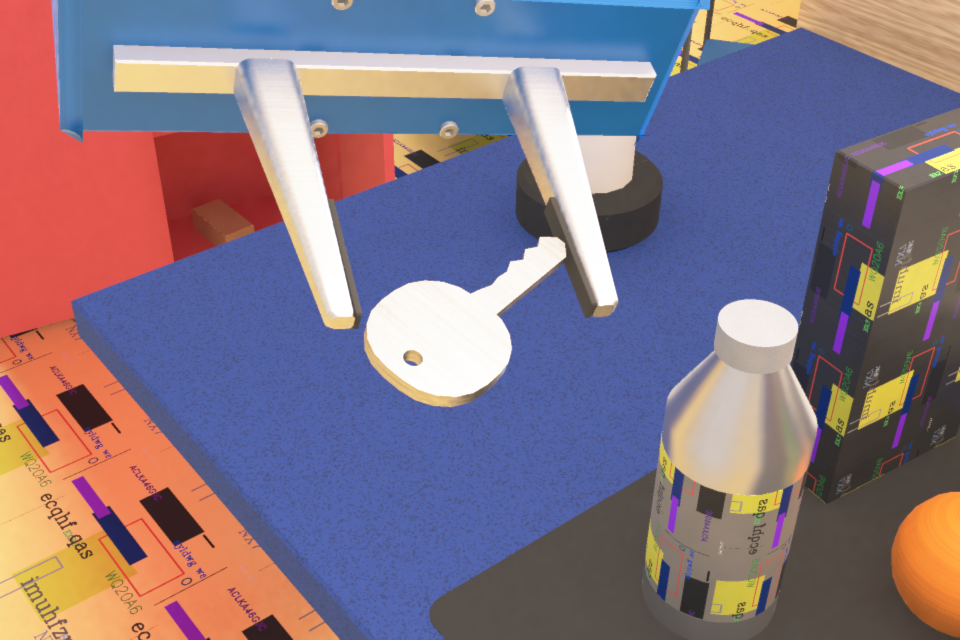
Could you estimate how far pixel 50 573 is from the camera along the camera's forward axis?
147.2cm

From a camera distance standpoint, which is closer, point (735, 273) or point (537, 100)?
point (537, 100)

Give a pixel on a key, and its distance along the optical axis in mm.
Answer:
(453, 331), 242 mm

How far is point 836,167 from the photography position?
0.522m

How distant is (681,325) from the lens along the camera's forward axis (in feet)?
2.353

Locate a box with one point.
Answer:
(884, 307)

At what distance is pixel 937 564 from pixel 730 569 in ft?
0.288

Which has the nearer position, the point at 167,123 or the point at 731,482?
the point at 167,123

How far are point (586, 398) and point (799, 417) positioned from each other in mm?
201

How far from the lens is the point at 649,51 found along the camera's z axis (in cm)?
31.0

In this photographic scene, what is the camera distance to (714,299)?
0.738 m

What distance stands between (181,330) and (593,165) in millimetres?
268

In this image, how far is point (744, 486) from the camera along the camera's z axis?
474 mm

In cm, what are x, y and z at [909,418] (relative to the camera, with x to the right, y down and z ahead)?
(21.1, 4.8, 60.0)

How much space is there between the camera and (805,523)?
1.936 feet

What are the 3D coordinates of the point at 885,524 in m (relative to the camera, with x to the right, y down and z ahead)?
(0.196, 0.099, 0.590)

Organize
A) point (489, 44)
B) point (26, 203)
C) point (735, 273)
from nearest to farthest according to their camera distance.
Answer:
point (489, 44) → point (735, 273) → point (26, 203)

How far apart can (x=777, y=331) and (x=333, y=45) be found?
23.9cm

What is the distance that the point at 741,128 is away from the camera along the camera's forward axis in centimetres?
91.4
